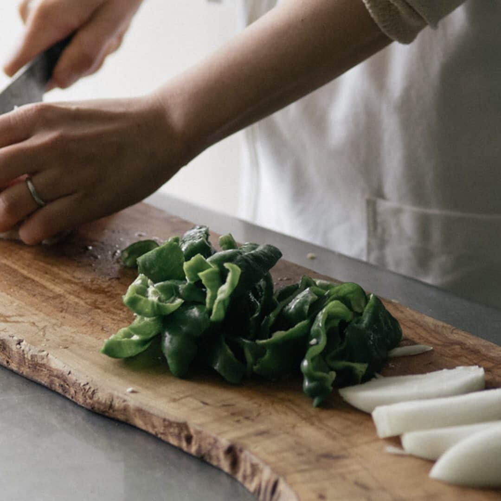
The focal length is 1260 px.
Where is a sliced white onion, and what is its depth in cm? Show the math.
Position in the image: (413, 387)
Edges: (343, 398), (483, 376)
Apparent span = sqrt((483 - 343)**2 + (398 - 376)**2) = 142 px
True span ~ 6.9 cm
Depth = focal length * true span / apparent span = 1260 * 6.9 / 142 = 61.2 cm
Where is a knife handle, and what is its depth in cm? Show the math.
Position in the image: (54, 55)
Edges: (45, 75), (73, 32)
Apparent span = sqrt((73 - 45)**2 + (75 - 32)**2) = 51 px
True span ~ 3.8 cm
Depth = focal length * true span / apparent span = 1260 * 3.8 / 51 = 93.9 cm
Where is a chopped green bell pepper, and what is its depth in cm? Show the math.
Position in the image: (136, 252)
Edges: (121, 262), (154, 240)
Apparent span = sqrt((154 - 121)**2 + (262 - 240)**2) = 40 px
True span ~ 2.4 cm
Depth = focal length * true span / apparent span = 1260 * 2.4 / 40 = 75.6 cm
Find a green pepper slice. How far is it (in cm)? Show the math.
Position in the image: (150, 298)
Edges: (126, 292), (177, 307)
Apparent span = sqrt((177 - 126)**2 + (307 - 292)**2) = 53 px
True span ~ 2.7 cm
Depth = focal length * true span / apparent span = 1260 * 2.7 / 53 = 64.2 cm
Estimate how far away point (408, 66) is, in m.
0.83
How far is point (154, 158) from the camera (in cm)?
76.0
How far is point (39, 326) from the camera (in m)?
0.68
